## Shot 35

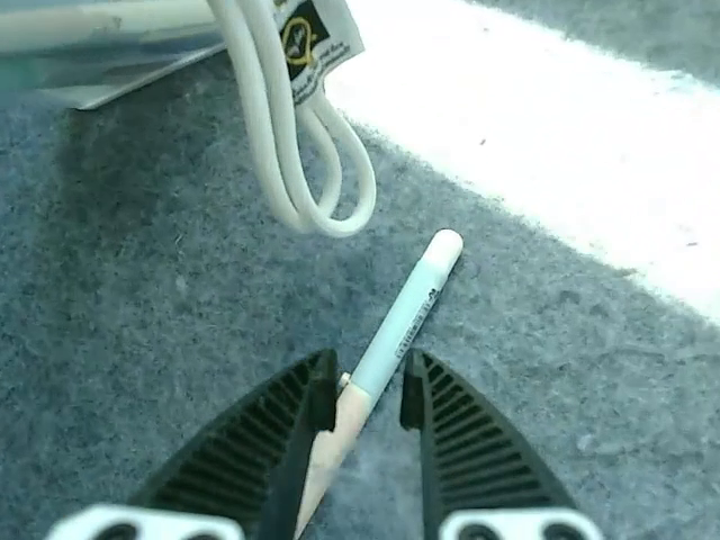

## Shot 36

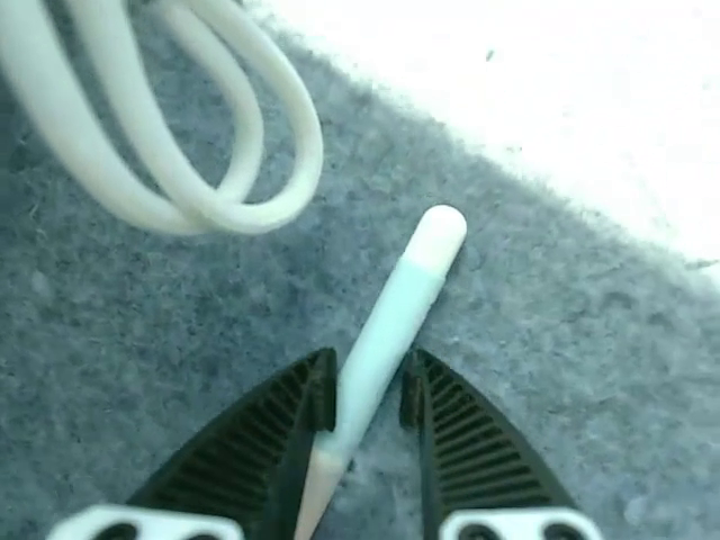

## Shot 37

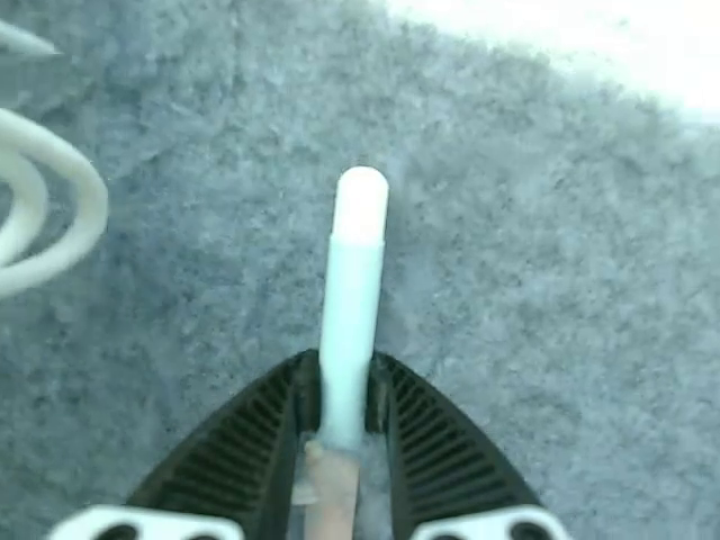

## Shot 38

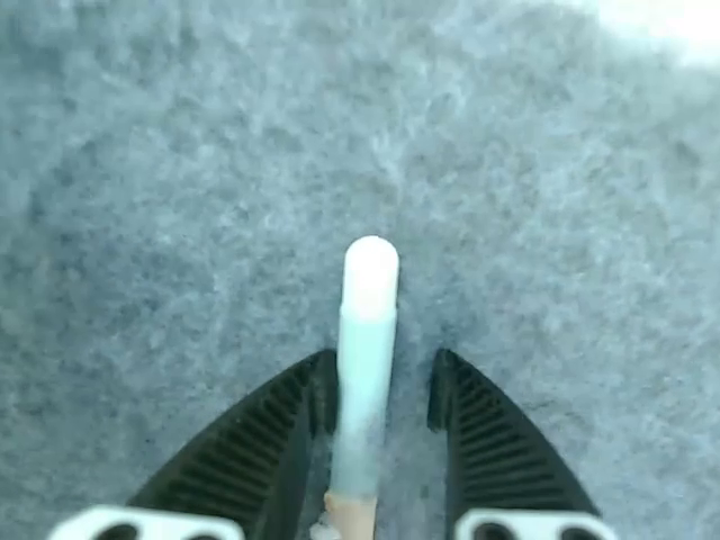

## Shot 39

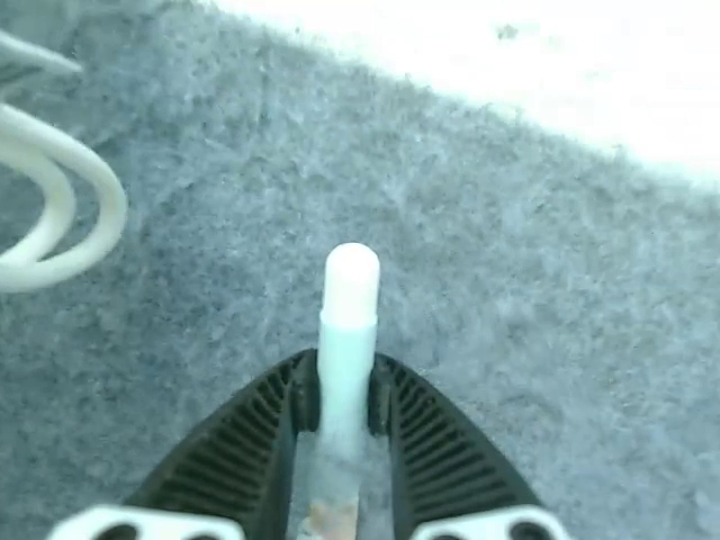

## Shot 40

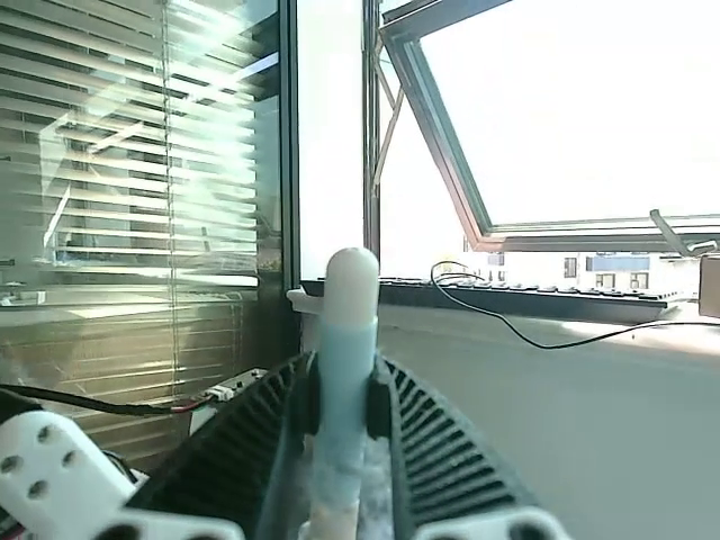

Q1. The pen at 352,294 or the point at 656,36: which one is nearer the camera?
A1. The pen at 352,294

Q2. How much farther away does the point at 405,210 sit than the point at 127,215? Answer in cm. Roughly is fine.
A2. 31 cm

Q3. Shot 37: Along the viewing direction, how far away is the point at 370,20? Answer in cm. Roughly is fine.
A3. 12 cm

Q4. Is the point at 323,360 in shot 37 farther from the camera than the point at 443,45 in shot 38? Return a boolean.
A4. True

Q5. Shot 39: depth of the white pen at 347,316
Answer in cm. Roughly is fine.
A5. 12 cm

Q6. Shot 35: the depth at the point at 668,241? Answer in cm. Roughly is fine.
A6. 17 cm

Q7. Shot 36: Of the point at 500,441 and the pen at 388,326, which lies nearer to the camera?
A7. The point at 500,441

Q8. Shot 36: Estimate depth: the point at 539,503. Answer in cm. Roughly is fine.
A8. 8 cm

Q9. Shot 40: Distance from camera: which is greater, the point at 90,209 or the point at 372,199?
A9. The point at 372,199

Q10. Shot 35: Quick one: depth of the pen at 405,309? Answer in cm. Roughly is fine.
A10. 18 cm

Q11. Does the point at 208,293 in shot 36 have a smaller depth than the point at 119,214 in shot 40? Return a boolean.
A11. True

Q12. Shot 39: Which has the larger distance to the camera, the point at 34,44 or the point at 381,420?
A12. The point at 34,44

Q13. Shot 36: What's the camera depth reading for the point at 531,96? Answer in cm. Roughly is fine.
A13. 12 cm

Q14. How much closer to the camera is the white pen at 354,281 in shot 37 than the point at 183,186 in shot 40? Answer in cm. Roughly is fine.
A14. 60 cm

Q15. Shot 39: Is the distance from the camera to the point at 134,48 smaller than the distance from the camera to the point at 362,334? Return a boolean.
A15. False

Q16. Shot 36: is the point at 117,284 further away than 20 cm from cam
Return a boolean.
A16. False

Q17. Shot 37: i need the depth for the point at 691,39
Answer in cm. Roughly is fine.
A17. 12 cm

